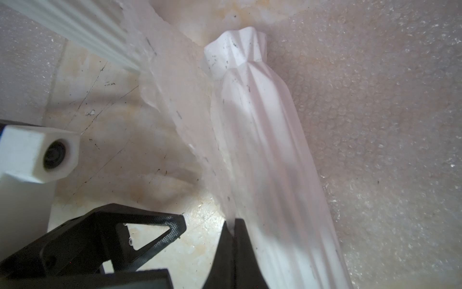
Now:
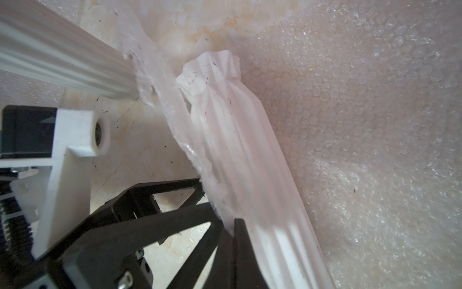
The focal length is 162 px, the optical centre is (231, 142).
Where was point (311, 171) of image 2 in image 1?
[336, 161]
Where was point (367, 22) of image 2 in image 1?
[402, 17]
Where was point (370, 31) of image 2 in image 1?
[402, 27]
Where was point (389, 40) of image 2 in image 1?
[420, 38]
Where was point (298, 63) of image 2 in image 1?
[330, 51]
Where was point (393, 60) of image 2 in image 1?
[421, 57]
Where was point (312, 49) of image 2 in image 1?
[345, 39]
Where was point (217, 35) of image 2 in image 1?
[247, 12]
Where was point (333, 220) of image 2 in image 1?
[355, 211]
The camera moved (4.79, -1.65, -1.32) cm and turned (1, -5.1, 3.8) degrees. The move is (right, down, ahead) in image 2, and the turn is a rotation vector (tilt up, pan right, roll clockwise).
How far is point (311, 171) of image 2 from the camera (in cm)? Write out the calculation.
Same point in image 1: (336, 161)
Lens distortion: small
Corrected for the turn = (336, 161) rotated by (-1, 5.1, -3.8) degrees = (359, 157)
Disparity in x = 359 - 311 = 48 px
Pixels from centre = 359 - 231 = 128 px
Depth = (focal length · move right - pixels from centre · move ahead) / disparity = (162 · 4.79 - 128 · (-1.32)) / 48 = (775.98 - (-168.96)) / 48 = 944.94 / 48 = 19.7 cm
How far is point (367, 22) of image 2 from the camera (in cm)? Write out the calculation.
Same point in image 1: (402, 17)
Lens distortion: small, but non-square pixels can throw off triangulation
Depth by eye ≈ 18.7 cm
